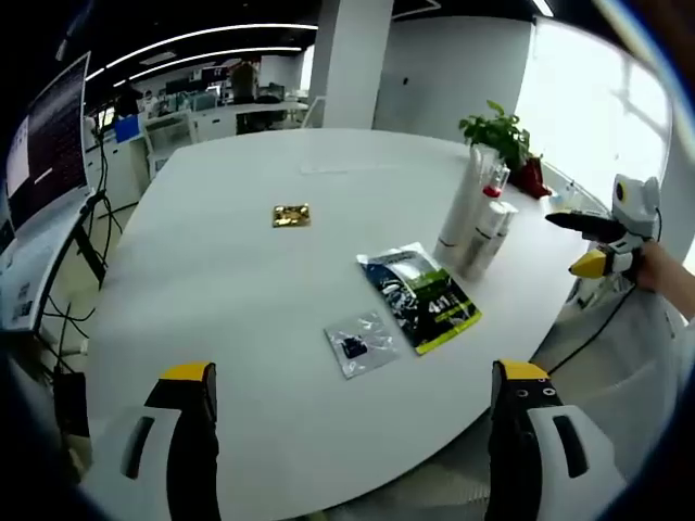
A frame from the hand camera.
The spot at pixel (471, 152) — depth?
A. 24 centimetres
B. 11 centimetres
A
The potted plant seen at (496, 128) — depth?
A. 74 centimetres
B. 161 centimetres
A
The gold sachet seen at (290, 215) — depth?
A. 65 centimetres
B. 108 centimetres
C. 39 centimetres
D. 24 centimetres
C
The spot at pixel (392, 139) — depth?
A. 102 centimetres
B. 199 centimetres
A
The spot at pixel (433, 309) — depth?
A. 27 centimetres
B. 42 centimetres
C. 18 centimetres
A
The spot at pixel (232, 366) — depth?
A. 19 centimetres
B. 71 centimetres
C. 46 centimetres
D. 29 centimetres
A
distance the gold sachet seen at (290, 215) and the spot at pixel (384, 224)
A. 17 centimetres
B. 11 centimetres
A
